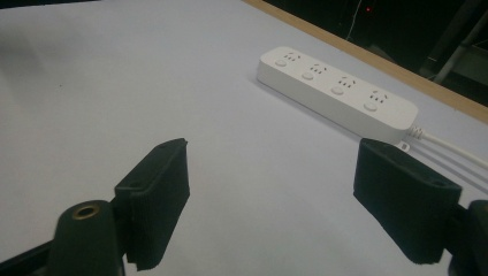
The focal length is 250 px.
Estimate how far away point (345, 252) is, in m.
0.197
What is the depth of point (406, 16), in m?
1.532
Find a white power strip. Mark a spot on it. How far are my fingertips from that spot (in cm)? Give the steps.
Where the fingertips would meet: pixel (263, 152), depth ≈ 11.2 cm
White power strip: pixel (370, 112), depth ≈ 27.7 cm
Forward = object depth - fingertip depth = 27.7 - 11.2 = 16.5 cm
Right of the fingertips ≈ 13.2 cm
Down from the fingertips ≈ -3.5 cm
Total distance = √(forward² + right² + down²) = √(16.5² + 13.2² + (-3.5)²) = 21.4 cm
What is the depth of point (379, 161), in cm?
8.4
